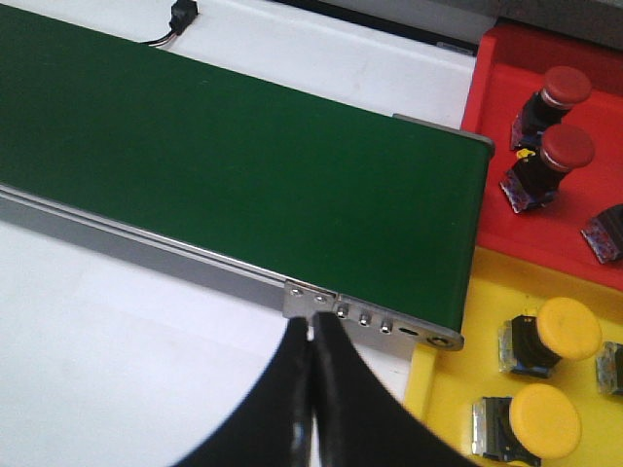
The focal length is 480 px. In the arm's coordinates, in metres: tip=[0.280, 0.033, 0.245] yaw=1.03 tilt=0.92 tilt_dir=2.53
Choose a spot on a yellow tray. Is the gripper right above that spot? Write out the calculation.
Yellow tray: pixel (505, 277)
Where the gripper would land: (290, 459)
Gap right in the image ≈ 0.164 m
Gap up in the image ≈ 0.123 m
Image right, in the arm's axes = (cos(yaw), sin(yaw)) = (cos(1.03), sin(1.03)) = (0.515, 0.857)
Image up, in the arm's axes = (-sin(yaw), cos(yaw)) = (-0.857, 0.515)
Move = gap right × image right + gap up × image up = 0.164 × (0.515, 0.857) + 0.123 × (-0.857, 0.515) = (-0.021, 0.204) m
New position = tip + move = (0.280, 0.033) + (-0.021, 0.204) = (0.259, 0.237) m
Length of the move = √((-0.021)² + 0.204²) = 0.205 m
Lined up (within 0.02 m)? 0.205 ≥ 0.02, so no
